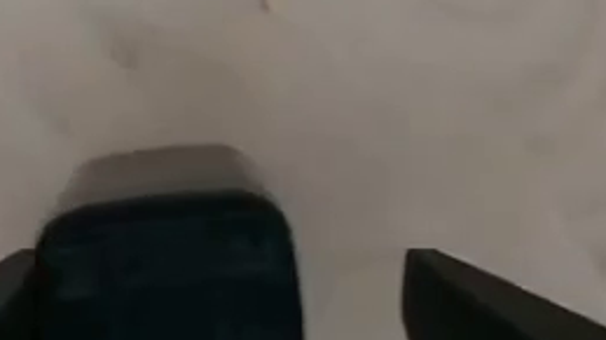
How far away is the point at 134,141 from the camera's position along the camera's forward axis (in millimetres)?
125

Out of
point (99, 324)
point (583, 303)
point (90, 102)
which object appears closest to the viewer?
point (99, 324)

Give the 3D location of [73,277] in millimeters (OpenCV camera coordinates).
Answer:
(-28, 13, 89)

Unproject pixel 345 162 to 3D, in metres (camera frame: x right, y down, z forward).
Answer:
(0.006, -0.001, 0.133)

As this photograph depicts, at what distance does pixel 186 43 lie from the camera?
0.407 feet

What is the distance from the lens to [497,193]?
0.14 m

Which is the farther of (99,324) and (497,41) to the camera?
(497,41)

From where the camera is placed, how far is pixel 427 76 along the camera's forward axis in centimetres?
13.3

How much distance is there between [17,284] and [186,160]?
0.04 metres

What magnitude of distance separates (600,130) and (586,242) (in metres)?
0.02

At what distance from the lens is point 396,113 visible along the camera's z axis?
133mm

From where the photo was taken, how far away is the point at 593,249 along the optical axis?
0.14 m

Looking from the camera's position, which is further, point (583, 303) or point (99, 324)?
point (583, 303)

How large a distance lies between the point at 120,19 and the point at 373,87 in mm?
44

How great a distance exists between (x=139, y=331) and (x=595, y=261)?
88 mm

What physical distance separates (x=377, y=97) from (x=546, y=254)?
0.04m

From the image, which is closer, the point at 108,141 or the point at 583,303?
the point at 108,141

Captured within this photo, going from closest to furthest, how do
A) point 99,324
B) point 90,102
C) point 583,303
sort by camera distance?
point 99,324
point 90,102
point 583,303

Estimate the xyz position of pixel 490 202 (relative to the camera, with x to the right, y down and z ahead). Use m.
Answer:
(0.031, 0.005, 0.139)

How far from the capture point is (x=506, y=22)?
133 millimetres

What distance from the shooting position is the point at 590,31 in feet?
0.45

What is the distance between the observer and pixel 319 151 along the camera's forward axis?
0.13 meters
